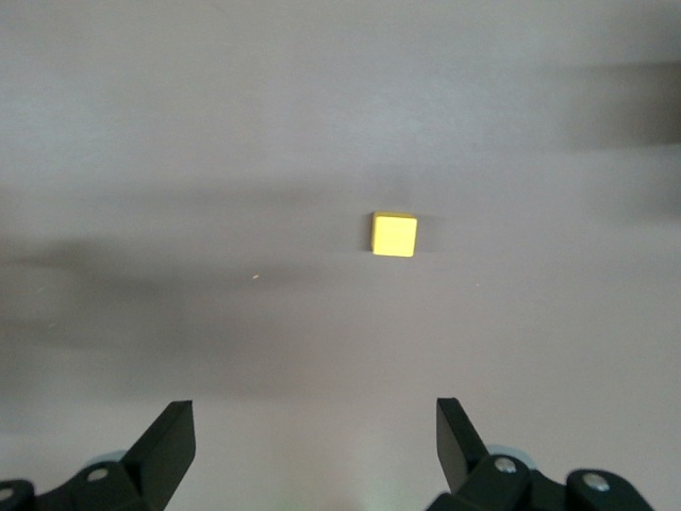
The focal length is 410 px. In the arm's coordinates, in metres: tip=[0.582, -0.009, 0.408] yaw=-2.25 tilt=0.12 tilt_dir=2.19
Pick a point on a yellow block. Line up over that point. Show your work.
Yellow block: at (394, 234)
Going straight down, the gripper lands at: (341, 231)
Gap right in the picture ≈ 0.067 m
Gap up in the picture ≈ 0.003 m
Picture right, in the arm's axes = (cos(yaw), sin(yaw)) = (cos(-2.25), sin(-2.25)) = (-0.628, -0.778)
Picture up, in the arm's axes = (-sin(yaw), cos(yaw)) = (0.778, -0.628)
Move = gap right * picture right + gap up * picture up = 0.067 * (-0.628, -0.778) + 0.003 * (0.778, -0.628) = (-0.040, -0.054) m
Goal = tip + move = (0.582, -0.009) + (-0.040, -0.054) = (0.542, -0.063) m
Length of the move = sqrt((-0.040)^2 + (-0.054)^2) = 0.067 m
Lined up before the move (within 0.02 m)? 0.067 >= 0.02, so no
